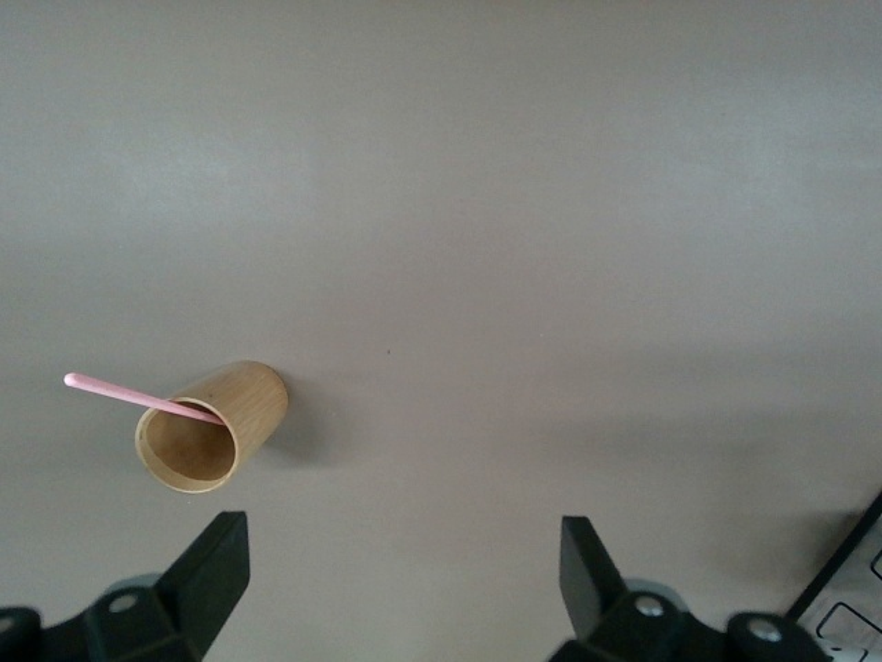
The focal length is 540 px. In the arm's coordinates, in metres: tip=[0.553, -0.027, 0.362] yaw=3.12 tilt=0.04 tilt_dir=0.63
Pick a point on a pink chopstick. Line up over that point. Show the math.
Pink chopstick: pixel (75, 379)
Going straight down, the gripper lands at: (440, 343)
Offset right in the image ≈ -0.216 m
Offset up in the image ≈ 0.011 m (measured parallel to the ground, though from here the point appears below the landing spot)
Image right, in the arm's axes = (cos(yaw), sin(yaw)) = (cos(3.12), sin(3.12)) = (-1.000, 0.022)
Image up, in the arm's axes = (-sin(yaw), cos(yaw)) = (-0.022, -1.000)
Move = offset right × image right + offset up × image up = -0.216 × (-1.000, 0.022) + 0.011 × (-0.022, -1.000) = (0.216, -0.016) m
New position = tip + move = (0.553, -0.027) + (0.216, -0.016) = (0.769, -0.043) m
Distance to move = √(0.216² + (-0.016)²) = 0.217 m
Lined up before the move (within 0.02 m)? 0.217 ≥ 0.02, so no
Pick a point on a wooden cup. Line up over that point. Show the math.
Wooden cup: pixel (188, 454)
Going straight down, the gripper lands at: (440, 343)
Offset right in the image ≈ -0.214 m
Offset up in the image ≈ -0.082 m
Image right, in the arm's axes = (cos(yaw), sin(yaw)) = (cos(3.12), sin(3.12)) = (-1.000, 0.022)
Image up, in the arm's axes = (-sin(yaw), cos(yaw)) = (-0.022, -1.000)
Move = offset right × image right + offset up × image up = -0.214 × (-1.000, 0.022) + (-0.082) × (-0.022, -1.000) = (0.216, 0.077) m
New position = tip + move = (0.553, -0.027) + (0.216, 0.077) = (0.769, 0.050) m
Distance to move = √(0.216² + 0.077²) = 0.229 m
Lined up before the move (within 0.02 m)? 0.229 ≥ 0.02, so no
